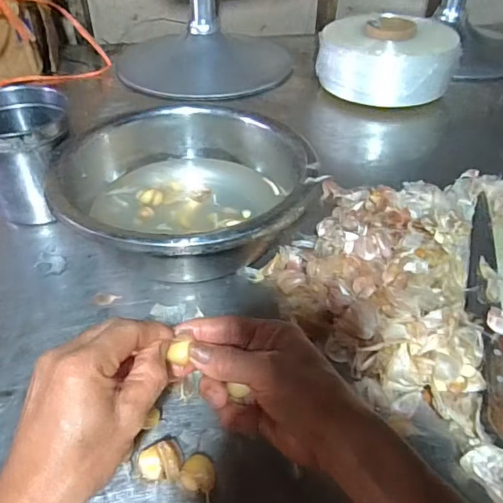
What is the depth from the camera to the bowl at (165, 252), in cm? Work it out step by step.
Edges: (45, 192), (314, 192)
Actual size parallel to the image plane ≈ 31.6 cm
Size in the image = 314 − 45 = 269 px
Focal length ≈ 470 px
Depth = focal length × actual size / size in the image = 470 × 31.6 / 269 = 55.2 cm
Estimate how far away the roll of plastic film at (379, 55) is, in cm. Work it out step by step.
Edges: (317, 49), (457, 66)
Actual size parallel to the image plane ≈ 26.2 cm
Size in the image = √((457 − 317)² + (66 − 49)²) = 141 px
Depth = focal length × actual size / size in the image = 470 × 26.2 / 141 = 87.3 cm
